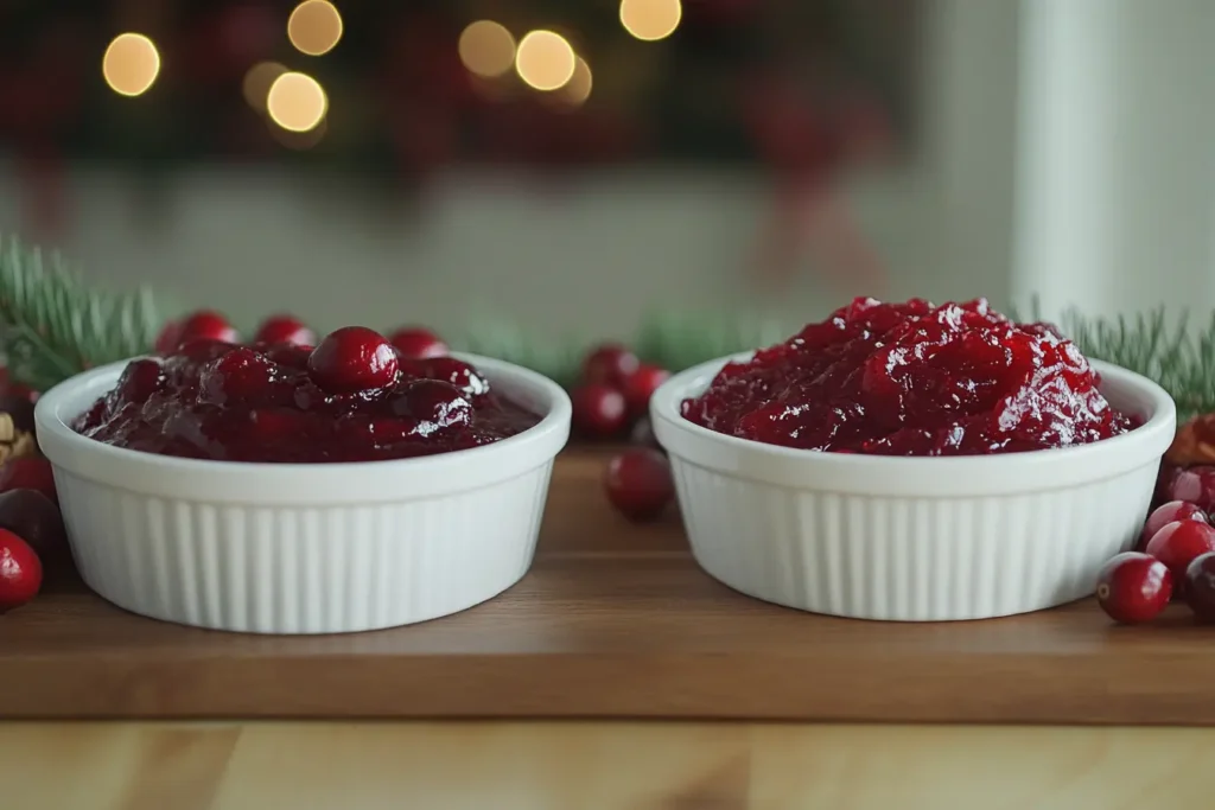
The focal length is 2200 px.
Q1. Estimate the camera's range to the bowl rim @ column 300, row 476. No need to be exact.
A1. 396mm

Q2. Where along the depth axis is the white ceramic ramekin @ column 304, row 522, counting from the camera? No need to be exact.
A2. 400mm

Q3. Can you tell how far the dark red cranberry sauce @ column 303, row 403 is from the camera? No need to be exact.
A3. 415mm

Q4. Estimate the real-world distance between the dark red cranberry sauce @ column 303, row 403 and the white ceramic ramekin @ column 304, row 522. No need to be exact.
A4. 26mm

